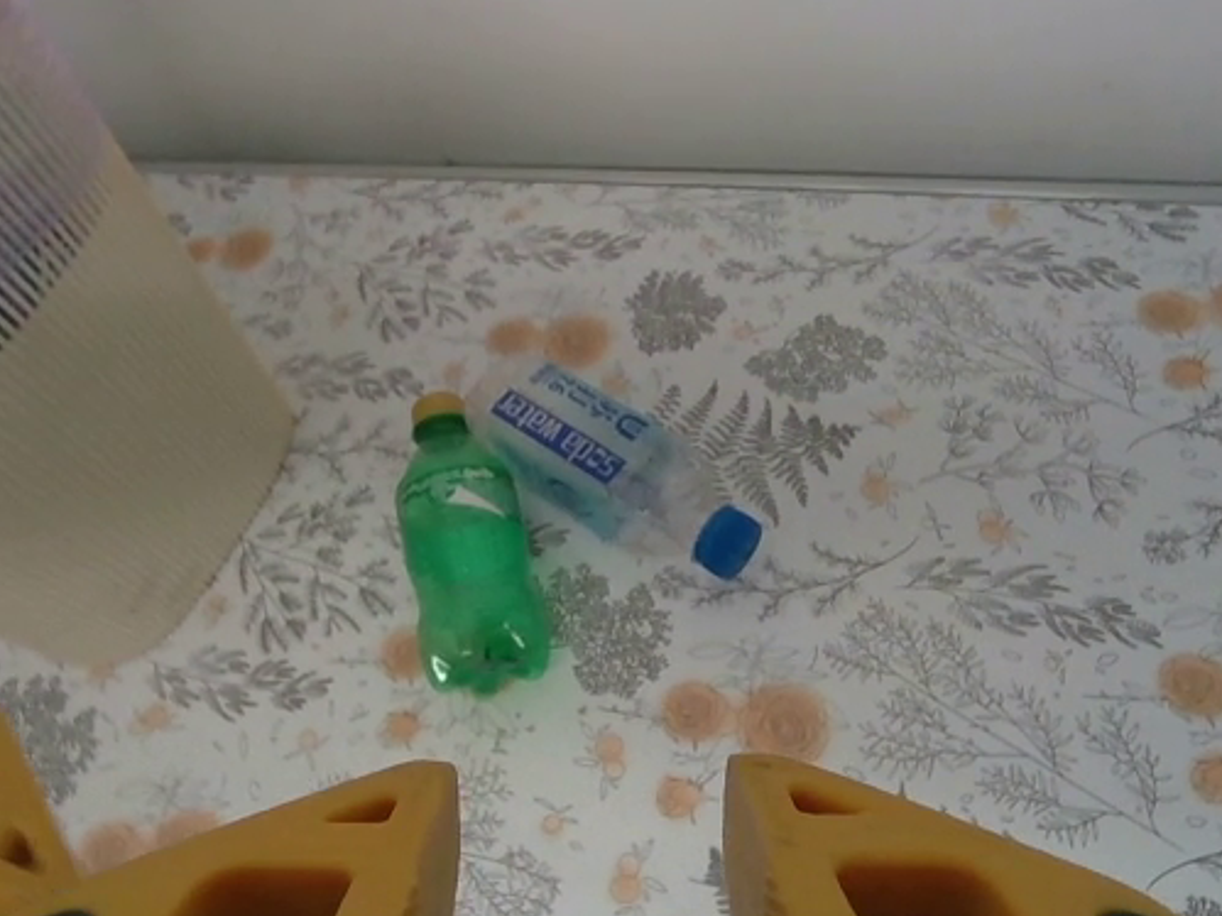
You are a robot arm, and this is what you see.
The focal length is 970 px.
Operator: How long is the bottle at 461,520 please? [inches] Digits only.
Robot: 6.3
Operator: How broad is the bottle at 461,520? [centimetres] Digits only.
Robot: 5.9
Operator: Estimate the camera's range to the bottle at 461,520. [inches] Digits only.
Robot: 17.9
